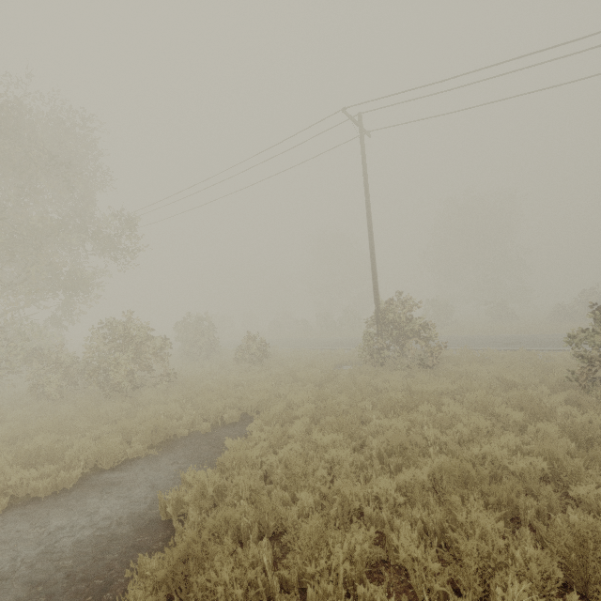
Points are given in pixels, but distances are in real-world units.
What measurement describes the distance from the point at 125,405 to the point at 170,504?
640 centimetres

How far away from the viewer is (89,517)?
17.3 ft

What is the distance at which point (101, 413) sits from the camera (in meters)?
9.53

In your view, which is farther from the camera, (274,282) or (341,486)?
(274,282)

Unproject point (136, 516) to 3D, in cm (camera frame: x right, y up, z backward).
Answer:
(-281, -372, -516)

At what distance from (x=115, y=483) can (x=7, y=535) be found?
166 centimetres

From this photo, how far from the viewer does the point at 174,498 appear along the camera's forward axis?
5.03 metres

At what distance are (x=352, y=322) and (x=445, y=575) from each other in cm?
3408

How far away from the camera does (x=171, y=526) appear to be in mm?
4828

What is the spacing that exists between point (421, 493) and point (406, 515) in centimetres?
72

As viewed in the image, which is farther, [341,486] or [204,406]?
[204,406]

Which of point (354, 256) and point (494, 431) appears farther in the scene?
point (354, 256)

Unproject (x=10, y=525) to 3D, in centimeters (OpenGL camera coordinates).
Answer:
(-499, -388, -518)

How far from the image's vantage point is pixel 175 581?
367 cm

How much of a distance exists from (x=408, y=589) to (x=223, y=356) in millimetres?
18940

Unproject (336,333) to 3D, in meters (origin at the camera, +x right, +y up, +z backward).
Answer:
(4.05, -3.73, -33.62)

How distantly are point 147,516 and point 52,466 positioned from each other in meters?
3.00

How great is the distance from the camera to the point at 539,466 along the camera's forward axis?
191 inches

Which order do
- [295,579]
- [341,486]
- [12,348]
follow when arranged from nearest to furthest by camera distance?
[295,579]
[341,486]
[12,348]

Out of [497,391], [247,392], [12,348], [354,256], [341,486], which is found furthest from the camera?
[354,256]

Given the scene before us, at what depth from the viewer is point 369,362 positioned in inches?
576
